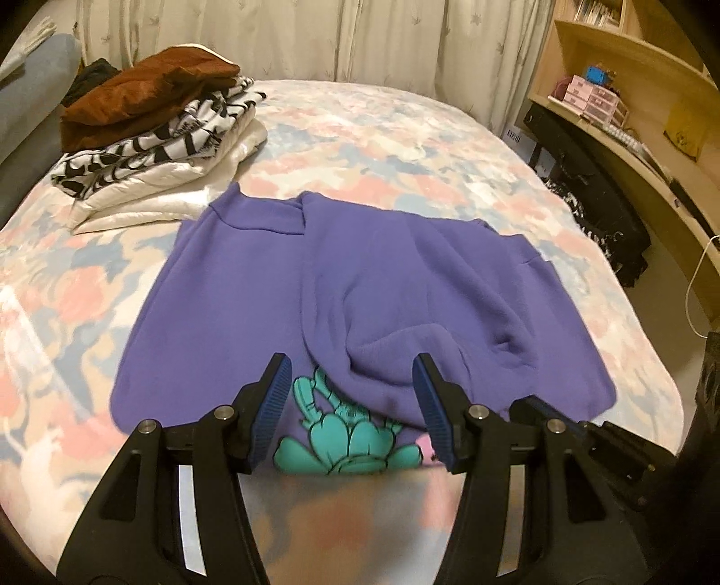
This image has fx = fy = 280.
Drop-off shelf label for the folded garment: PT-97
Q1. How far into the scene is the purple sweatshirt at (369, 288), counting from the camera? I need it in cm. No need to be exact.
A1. 27 cm.

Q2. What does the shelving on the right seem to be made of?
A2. Wood or wood-look board

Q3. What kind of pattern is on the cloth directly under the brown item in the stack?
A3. Black and white pattern

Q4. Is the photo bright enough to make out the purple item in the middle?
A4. Yes, the lighting is bright enough to see it clearly.

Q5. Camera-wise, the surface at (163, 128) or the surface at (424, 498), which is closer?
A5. The surface at (424, 498).

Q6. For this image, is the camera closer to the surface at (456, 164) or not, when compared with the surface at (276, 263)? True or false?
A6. False.

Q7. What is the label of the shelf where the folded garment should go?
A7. PT-97

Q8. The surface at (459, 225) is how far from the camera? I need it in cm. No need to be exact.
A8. 35 cm.

